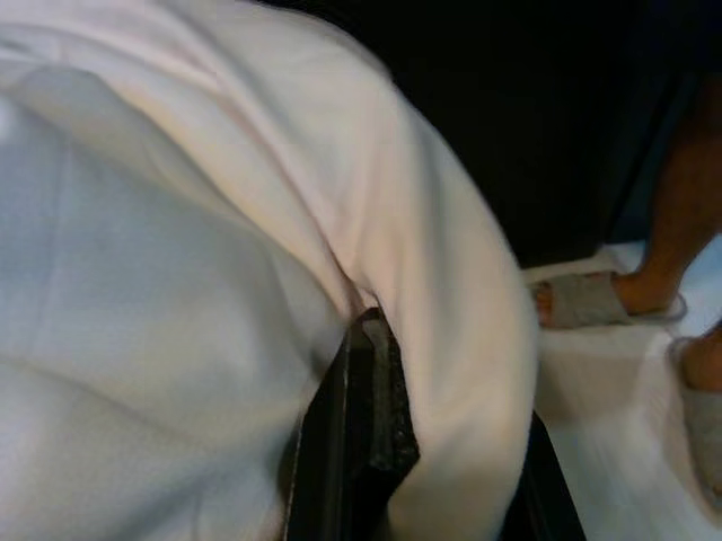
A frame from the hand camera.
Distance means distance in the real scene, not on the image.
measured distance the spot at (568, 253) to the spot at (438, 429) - 89 cm.
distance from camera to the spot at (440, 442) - 6 cm.
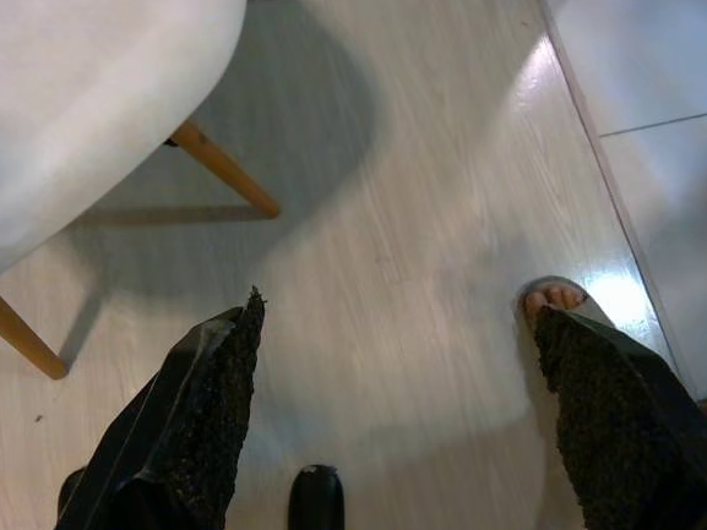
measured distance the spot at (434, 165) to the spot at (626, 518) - 67 cm.
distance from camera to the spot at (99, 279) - 64 cm.
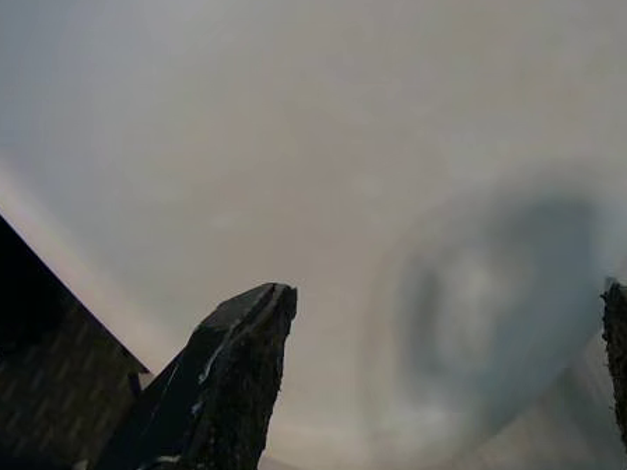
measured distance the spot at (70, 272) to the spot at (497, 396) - 22 cm.
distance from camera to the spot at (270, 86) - 36 cm.
